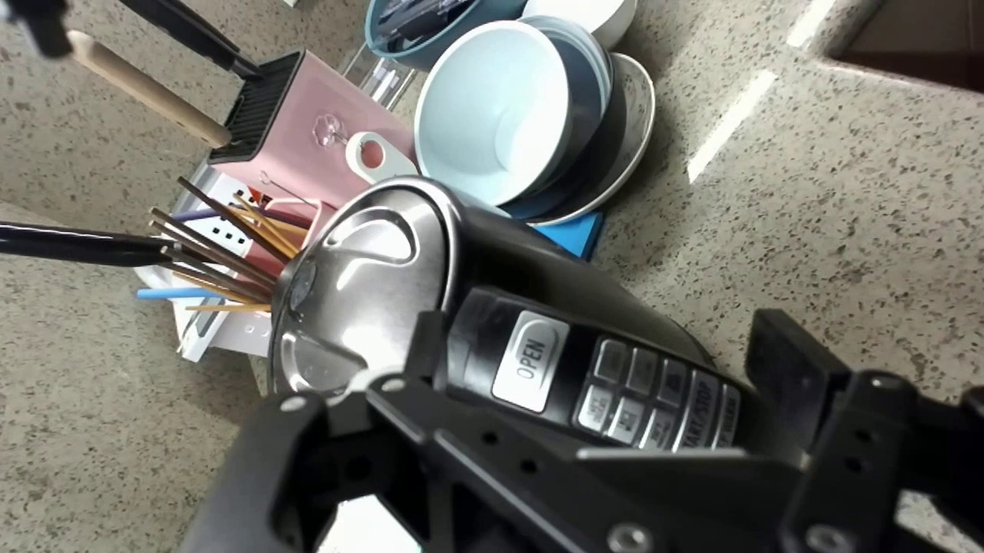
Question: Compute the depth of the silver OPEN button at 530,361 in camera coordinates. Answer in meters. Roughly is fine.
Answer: 0.18 m

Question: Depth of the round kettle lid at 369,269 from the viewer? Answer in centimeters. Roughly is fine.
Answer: 22 cm

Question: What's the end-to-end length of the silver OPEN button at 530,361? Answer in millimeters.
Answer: 29 mm

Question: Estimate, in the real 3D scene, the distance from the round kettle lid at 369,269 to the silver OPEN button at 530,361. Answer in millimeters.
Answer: 80 mm

